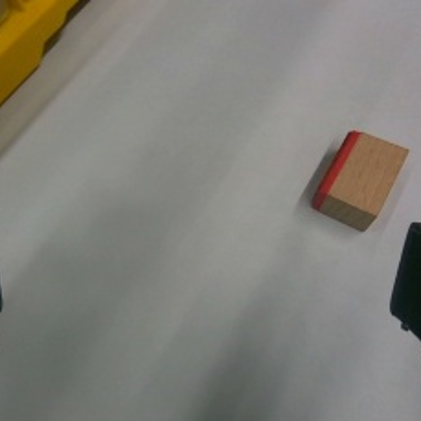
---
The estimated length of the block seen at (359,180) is 3.8 centimetres.
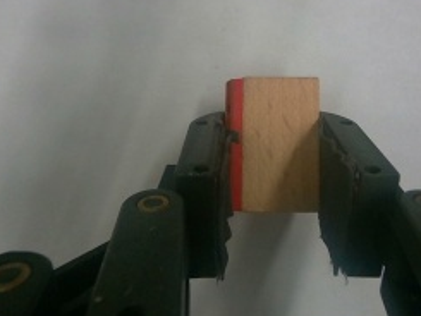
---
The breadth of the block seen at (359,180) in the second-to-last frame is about 2.4 centimetres.
